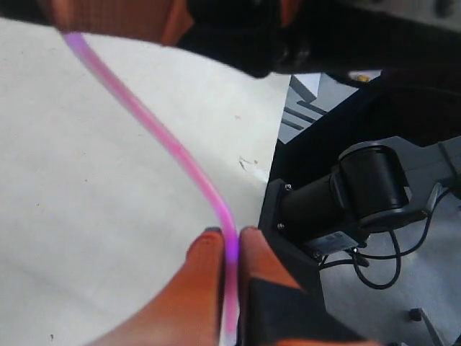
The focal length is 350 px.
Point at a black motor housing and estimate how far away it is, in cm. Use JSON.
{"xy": [361, 195], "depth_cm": 39.4}
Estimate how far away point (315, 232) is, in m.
0.45
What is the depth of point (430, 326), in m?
2.27
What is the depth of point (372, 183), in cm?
38.6
